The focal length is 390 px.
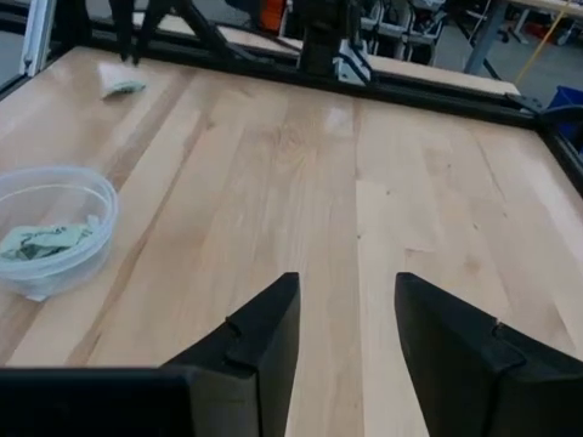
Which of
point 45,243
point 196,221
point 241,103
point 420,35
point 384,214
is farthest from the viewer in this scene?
point 420,35

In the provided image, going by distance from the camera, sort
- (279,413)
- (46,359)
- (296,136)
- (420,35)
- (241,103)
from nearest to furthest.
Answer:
(279,413), (46,359), (296,136), (241,103), (420,35)

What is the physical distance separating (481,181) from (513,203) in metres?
0.046

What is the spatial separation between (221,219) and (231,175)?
0.068 metres

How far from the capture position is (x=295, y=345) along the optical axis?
3.74 inches

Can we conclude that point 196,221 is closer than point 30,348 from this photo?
No

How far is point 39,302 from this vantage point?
28.8cm

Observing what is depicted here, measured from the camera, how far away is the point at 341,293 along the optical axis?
33.1 centimetres

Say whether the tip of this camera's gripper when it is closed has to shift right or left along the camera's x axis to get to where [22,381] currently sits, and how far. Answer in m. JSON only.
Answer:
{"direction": "left", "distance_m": 0.040}

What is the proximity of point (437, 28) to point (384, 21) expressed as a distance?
0.906 feet

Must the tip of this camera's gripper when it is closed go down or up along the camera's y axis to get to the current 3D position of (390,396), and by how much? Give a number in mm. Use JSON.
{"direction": "down", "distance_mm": 106}

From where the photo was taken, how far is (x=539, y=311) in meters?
0.343

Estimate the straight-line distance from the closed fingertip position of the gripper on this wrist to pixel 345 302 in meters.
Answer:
0.224

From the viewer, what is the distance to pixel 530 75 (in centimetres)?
296.3

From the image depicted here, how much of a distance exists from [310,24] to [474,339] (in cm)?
57.8

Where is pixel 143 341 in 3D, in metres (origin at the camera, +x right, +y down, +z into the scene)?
(-0.103, 0.086, 0.279)

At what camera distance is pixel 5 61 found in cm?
214.9

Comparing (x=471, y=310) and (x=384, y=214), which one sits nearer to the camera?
(x=471, y=310)

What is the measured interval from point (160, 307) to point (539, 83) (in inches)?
135.43

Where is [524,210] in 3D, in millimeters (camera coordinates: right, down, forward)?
(276, -9, 451)

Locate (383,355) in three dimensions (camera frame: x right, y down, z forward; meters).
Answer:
(0.070, 0.104, 0.294)

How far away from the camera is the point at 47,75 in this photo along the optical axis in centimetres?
52.4

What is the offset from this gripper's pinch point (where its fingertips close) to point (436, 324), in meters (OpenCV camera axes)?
(0.013, 0.002, -0.032)

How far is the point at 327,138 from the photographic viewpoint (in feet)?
1.656

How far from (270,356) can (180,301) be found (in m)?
0.256

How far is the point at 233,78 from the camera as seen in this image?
59.4 centimetres

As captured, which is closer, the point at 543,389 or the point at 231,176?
the point at 543,389
